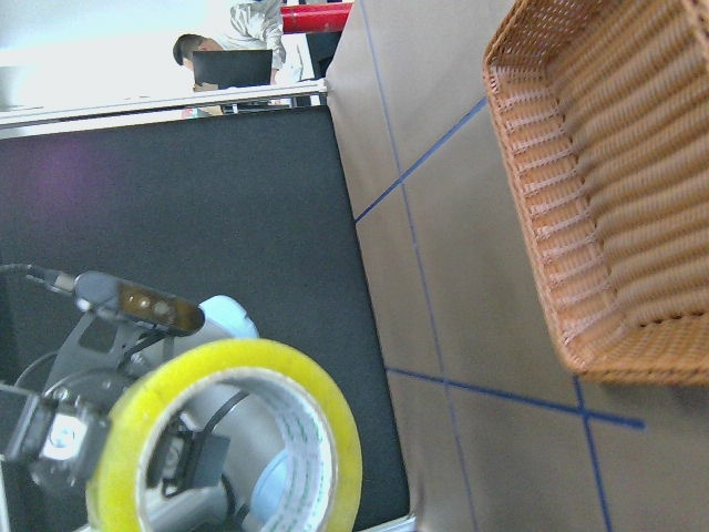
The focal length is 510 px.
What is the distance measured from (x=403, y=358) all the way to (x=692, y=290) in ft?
2.750

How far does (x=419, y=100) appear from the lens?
868mm

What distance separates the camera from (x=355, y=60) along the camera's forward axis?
3.769ft

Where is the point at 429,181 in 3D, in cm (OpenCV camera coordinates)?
(12.7, -14.4, 88.9)

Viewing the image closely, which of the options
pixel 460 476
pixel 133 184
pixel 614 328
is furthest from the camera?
pixel 133 184

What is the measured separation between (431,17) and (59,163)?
1011 mm

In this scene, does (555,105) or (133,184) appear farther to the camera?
(133,184)

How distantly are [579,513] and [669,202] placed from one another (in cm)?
42.2

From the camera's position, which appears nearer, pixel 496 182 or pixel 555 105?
pixel 555 105

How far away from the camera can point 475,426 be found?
0.886 meters

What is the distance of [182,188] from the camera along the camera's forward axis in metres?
1.342

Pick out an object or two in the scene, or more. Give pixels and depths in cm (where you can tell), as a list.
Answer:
- basket (620, 166): 46.3 cm
- tape (234, 444)

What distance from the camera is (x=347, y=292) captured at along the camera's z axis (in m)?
1.394

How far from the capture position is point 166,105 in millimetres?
1307

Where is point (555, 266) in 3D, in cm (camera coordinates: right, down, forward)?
(20.0, 0.2, 51.3)

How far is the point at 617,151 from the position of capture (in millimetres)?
464

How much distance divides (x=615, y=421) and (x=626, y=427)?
0.014 meters

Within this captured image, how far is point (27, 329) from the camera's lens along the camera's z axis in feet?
3.934
